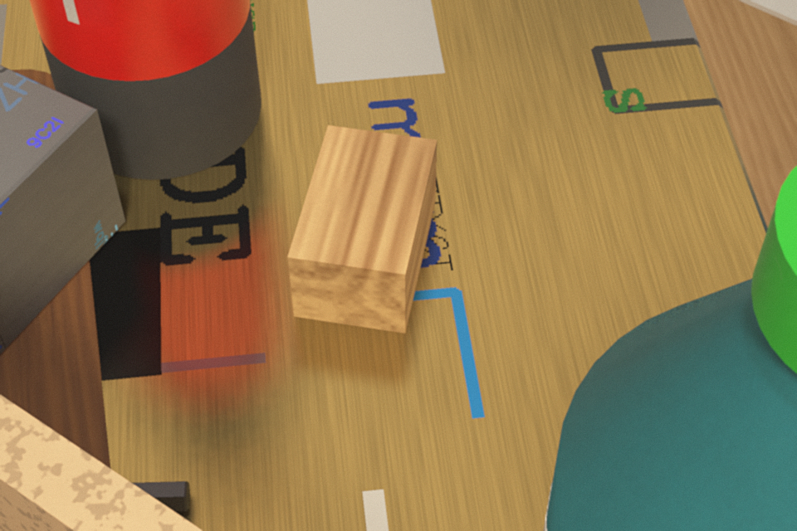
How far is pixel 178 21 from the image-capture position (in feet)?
1.159

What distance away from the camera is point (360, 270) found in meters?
0.344

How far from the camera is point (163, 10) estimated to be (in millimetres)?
349

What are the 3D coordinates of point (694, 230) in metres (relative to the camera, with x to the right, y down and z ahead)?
(0.084, -0.010, 0.384)

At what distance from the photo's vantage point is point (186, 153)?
39.1 cm

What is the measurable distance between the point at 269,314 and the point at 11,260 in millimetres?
69

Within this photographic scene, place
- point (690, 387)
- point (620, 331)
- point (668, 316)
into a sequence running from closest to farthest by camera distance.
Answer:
point (690, 387) → point (668, 316) → point (620, 331)

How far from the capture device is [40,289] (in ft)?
1.186

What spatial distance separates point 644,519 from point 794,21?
1.568m

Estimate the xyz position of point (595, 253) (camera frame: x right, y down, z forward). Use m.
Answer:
(0.055, -0.003, 0.379)

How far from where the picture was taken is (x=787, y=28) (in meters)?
1.640

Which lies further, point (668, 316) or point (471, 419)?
point (471, 419)

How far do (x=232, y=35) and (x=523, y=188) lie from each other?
0.094 m

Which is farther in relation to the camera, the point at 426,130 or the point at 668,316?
the point at 426,130

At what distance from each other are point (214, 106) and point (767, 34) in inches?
53.76

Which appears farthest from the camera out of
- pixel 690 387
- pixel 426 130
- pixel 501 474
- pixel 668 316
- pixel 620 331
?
pixel 426 130

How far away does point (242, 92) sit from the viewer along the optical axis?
39.2 cm

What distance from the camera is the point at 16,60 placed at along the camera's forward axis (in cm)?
42.9

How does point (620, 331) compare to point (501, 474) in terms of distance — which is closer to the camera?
point (501, 474)

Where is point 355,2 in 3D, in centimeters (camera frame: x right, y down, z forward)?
(-1.4, -8.6, 44.5)

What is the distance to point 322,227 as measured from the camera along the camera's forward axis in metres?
0.352

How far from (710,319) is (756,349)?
14mm

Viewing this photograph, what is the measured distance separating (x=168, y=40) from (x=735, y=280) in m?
0.167
